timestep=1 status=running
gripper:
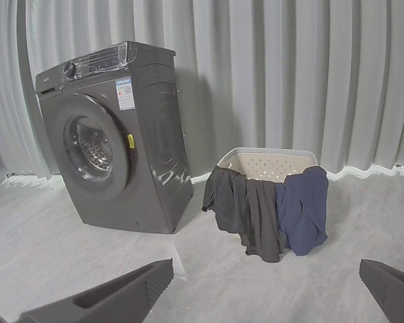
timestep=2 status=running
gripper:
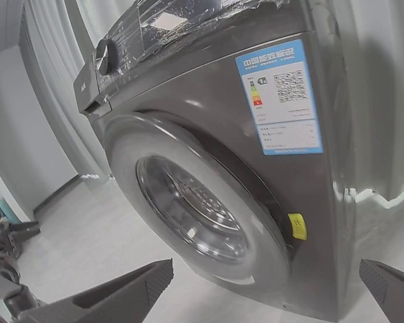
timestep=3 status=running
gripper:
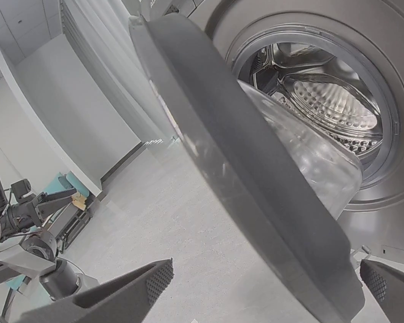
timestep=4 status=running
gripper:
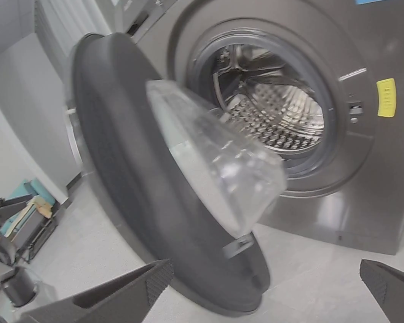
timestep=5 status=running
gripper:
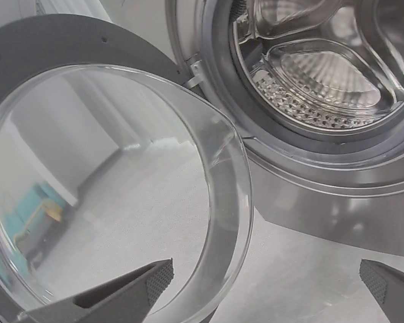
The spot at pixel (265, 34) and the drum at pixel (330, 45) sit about 188 millimetres from each other.
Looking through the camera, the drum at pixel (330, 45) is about 372 millimetres away.
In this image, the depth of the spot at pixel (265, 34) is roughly 483 millimetres.
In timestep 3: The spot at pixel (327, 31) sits 173 millimetres from the camera.
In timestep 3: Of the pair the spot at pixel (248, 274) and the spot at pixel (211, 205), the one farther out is the spot at pixel (211, 205).
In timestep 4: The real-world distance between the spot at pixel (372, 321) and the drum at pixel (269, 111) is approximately 726 millimetres.
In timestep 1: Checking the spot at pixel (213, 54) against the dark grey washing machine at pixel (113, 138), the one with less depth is the dark grey washing machine at pixel (113, 138).
